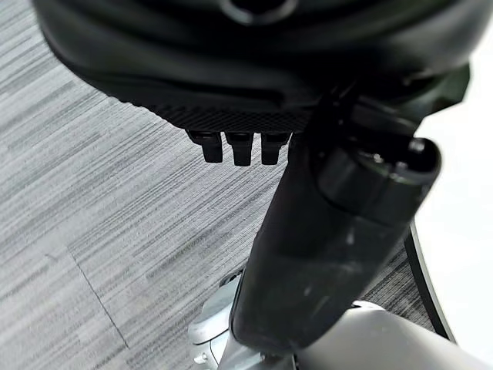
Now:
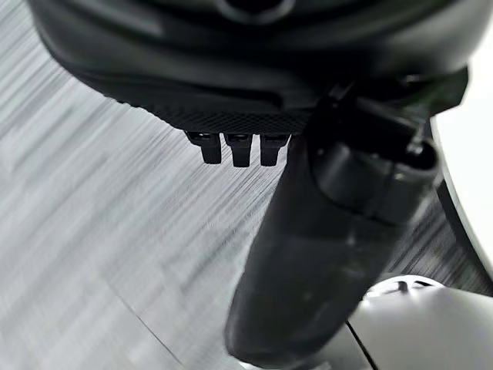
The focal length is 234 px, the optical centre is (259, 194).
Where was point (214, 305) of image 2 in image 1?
[179, 299]
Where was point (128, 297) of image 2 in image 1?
[93, 277]
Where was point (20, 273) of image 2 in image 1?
out of view
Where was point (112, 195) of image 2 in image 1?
[96, 173]
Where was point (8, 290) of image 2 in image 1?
out of view
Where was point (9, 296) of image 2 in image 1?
out of view
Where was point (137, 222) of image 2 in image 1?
[116, 204]
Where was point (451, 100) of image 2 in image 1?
on the gripper
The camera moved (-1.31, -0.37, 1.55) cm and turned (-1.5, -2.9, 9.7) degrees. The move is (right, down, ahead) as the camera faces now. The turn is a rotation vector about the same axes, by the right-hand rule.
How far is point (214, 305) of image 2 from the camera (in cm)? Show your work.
Match in image 1: (179, 299)
Lens distortion: small
Corrected for the turn = (179, 299) rotated by (1.5, 2.9, -9.7) degrees = (211, 301)
Shift in y = 301 - 305 = -4 px, too small to triangulate
Depth by eye ≈ 59.6 cm
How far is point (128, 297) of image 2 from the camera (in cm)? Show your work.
Match in image 1: (93, 277)
Lens distortion: small
Corrected for the turn = (93, 277) rotated by (1.5, 2.9, -9.7) degrees = (127, 292)
Shift in y = 292 - 297 = -5 px, too small to triangulate
Depth by eye ≈ 61.5 cm
